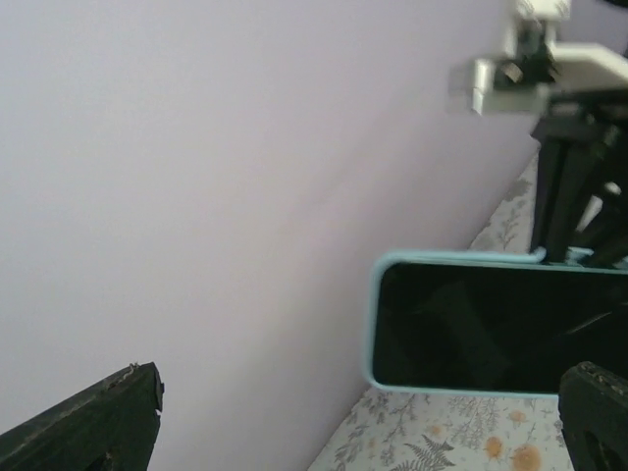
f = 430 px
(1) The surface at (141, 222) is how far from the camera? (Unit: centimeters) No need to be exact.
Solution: 47 cm.
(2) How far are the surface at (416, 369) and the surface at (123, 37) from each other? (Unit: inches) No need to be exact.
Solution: 16 in.
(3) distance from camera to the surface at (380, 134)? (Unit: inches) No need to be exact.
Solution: 23 in.
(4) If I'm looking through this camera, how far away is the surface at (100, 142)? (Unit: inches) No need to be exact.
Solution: 17 in.
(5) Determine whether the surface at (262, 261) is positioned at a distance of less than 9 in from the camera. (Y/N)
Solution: N.
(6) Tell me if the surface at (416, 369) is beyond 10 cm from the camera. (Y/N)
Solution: Y.
